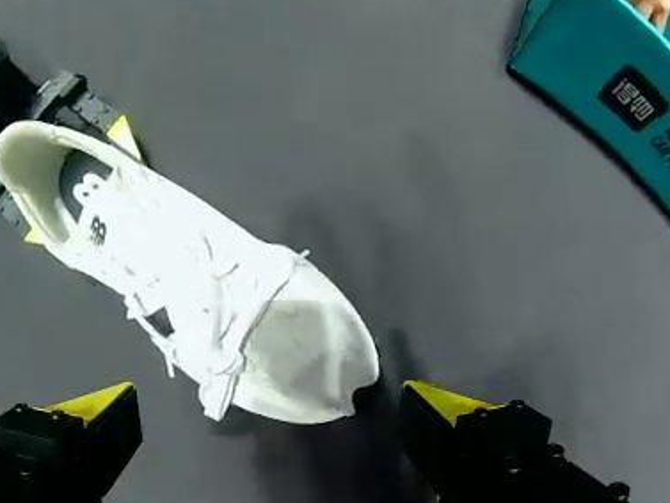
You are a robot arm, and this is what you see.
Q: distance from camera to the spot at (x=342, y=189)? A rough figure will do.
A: approx. 282 mm
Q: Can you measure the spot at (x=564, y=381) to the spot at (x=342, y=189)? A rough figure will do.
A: approx. 248 mm
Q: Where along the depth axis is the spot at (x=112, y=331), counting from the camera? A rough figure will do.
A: approx. 255 mm
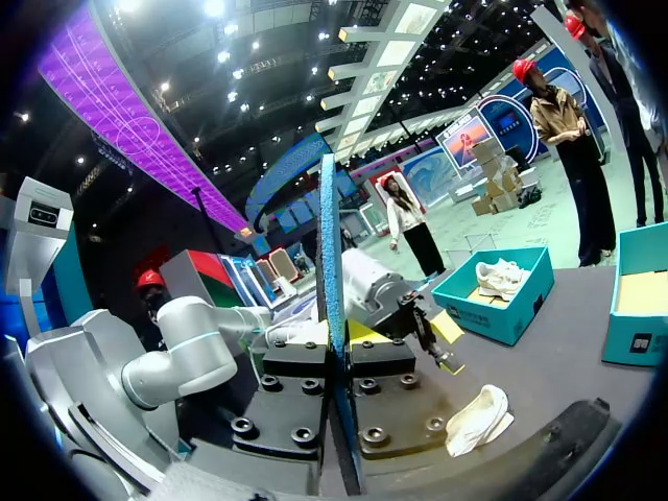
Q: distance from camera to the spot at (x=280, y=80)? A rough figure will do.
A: approx. 4942 mm
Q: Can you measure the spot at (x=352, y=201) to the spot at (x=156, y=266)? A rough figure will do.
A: approx. 7076 mm
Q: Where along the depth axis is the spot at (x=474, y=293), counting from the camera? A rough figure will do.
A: approx. 781 mm
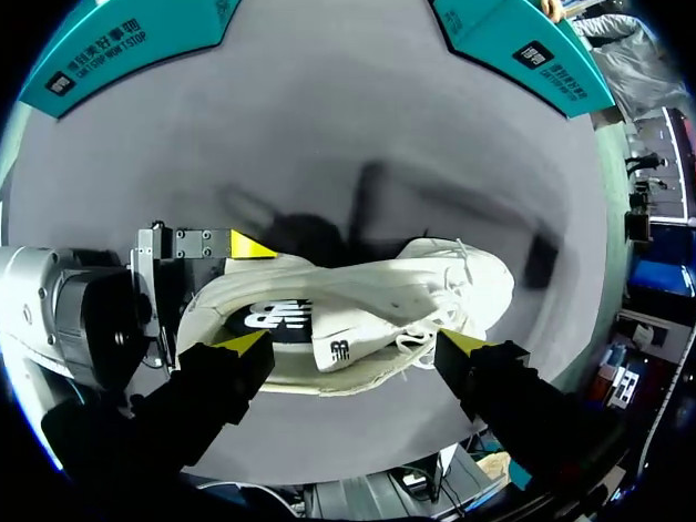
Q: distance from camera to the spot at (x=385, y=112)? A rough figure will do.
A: approx. 199 mm
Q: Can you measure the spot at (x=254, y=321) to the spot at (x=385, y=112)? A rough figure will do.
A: approx. 223 mm
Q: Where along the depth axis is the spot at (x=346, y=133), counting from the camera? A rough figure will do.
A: approx. 195 mm
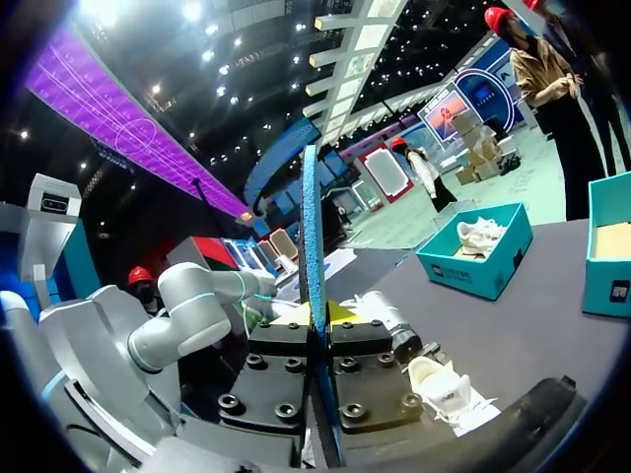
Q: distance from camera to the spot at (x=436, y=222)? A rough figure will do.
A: approx. 2024 mm
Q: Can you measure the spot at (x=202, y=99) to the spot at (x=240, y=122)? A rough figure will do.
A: approx. 1806 mm
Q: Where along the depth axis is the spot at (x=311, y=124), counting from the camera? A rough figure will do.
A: approx. 7178 mm
